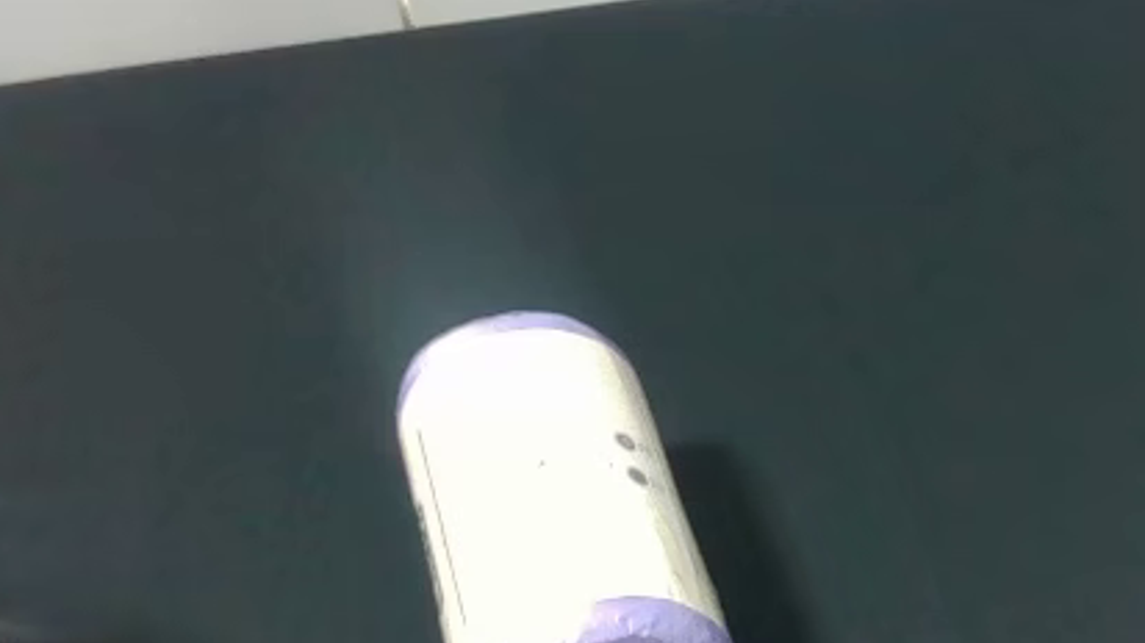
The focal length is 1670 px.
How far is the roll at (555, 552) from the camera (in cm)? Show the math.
True size ≈ 6.3 cm
Edge pixels: (433, 578), (689, 525)
Size in the image = √((689 − 433)² + (578 − 525)²) = 261 px
Distance = focal length × true size ÷ size in the image = 1670 × 6.3 ÷ 261 = 40.3 cm
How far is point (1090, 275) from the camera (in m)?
0.514
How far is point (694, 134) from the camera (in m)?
0.579
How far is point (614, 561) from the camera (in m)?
0.385
